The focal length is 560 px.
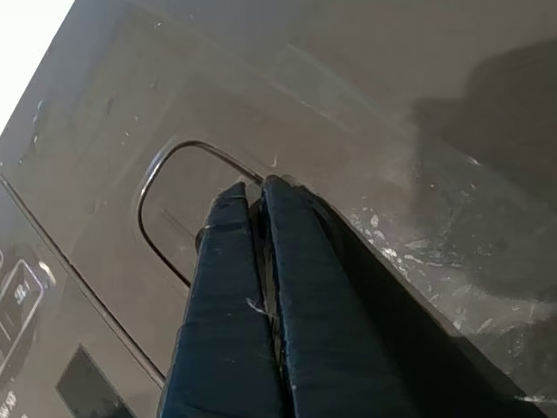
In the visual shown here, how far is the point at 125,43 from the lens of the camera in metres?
0.204

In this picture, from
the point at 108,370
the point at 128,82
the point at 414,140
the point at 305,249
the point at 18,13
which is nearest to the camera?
the point at 305,249

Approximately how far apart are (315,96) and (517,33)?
50 mm

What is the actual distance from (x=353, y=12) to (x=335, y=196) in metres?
0.051

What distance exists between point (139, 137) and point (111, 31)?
2.04 inches

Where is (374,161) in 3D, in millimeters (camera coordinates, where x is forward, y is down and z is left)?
(139, -11, -23)

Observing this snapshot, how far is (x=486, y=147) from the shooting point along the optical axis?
12.5 cm

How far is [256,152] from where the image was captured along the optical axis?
6.26 inches

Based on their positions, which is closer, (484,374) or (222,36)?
(484,374)

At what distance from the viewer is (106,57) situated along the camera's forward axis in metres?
0.208

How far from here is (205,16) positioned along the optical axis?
0.184m

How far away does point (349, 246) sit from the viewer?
0.135 m

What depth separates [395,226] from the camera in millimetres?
131

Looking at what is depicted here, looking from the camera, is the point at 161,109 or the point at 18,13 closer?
the point at 161,109

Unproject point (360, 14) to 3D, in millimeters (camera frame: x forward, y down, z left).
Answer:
(151, -51, -21)

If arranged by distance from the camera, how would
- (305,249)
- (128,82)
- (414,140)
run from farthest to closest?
(128,82) > (414,140) > (305,249)

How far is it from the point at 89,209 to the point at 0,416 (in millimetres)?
78

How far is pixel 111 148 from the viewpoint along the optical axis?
7.64 inches

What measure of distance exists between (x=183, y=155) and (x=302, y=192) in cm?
4.9

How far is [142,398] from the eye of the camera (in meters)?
0.157

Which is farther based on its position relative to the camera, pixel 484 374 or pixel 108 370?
pixel 108 370

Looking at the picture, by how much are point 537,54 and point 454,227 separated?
40 millimetres

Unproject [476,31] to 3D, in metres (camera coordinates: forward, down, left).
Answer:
(0.132, -0.040, -0.045)
